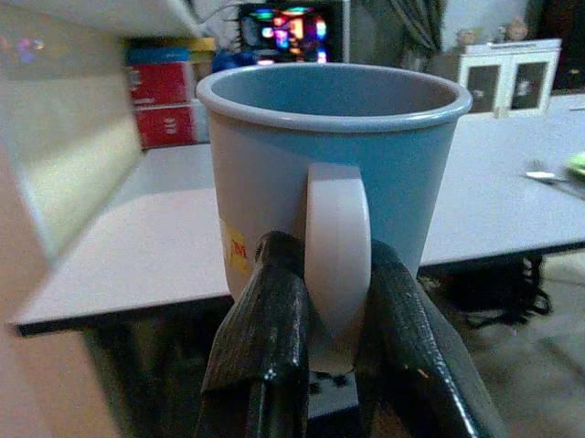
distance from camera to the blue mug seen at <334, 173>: 8.2 cm
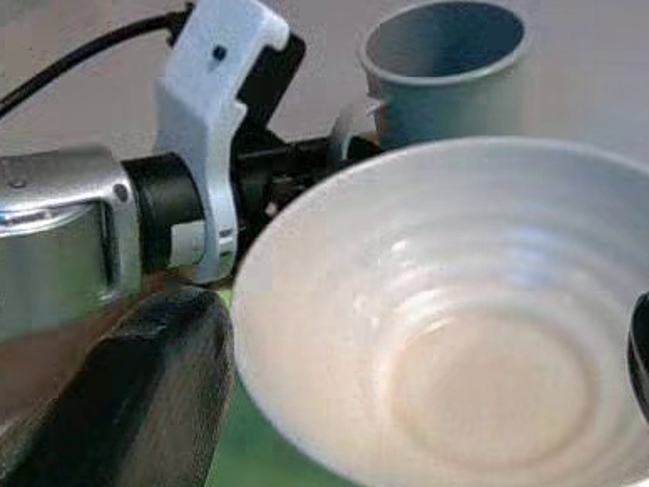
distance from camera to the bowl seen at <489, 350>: 26.1 cm
